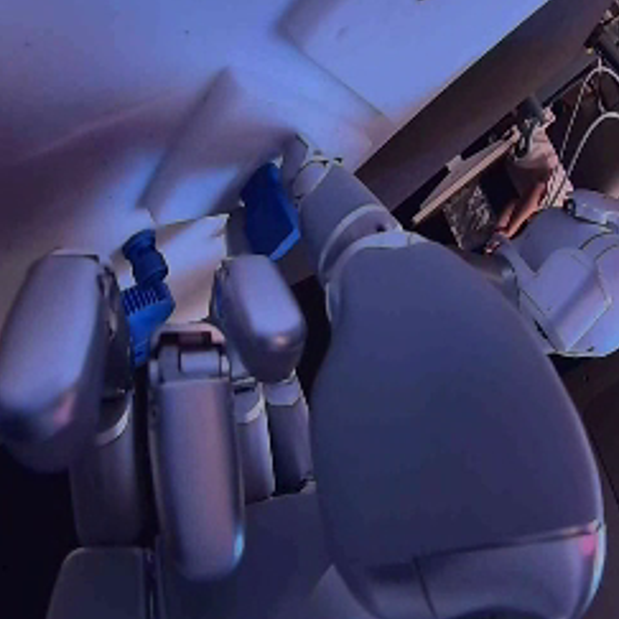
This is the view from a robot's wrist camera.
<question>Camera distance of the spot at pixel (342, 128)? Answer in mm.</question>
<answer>152</answer>
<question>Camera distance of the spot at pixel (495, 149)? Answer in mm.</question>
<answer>1270</answer>
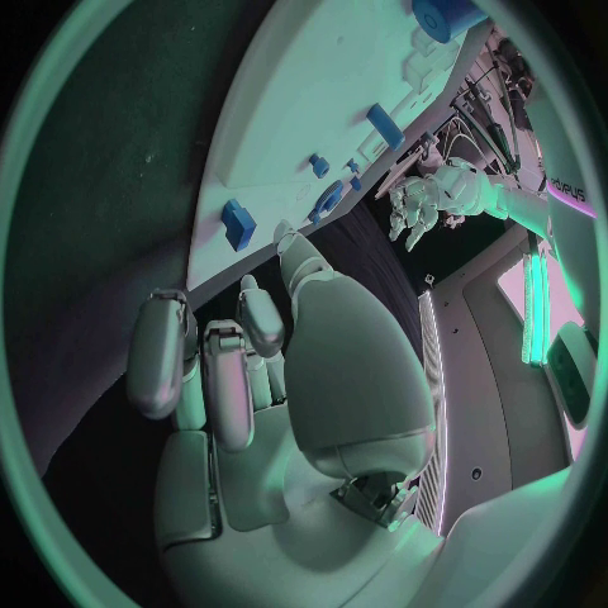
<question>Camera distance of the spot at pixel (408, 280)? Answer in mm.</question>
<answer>2530</answer>
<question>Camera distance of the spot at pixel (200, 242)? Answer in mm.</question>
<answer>123</answer>
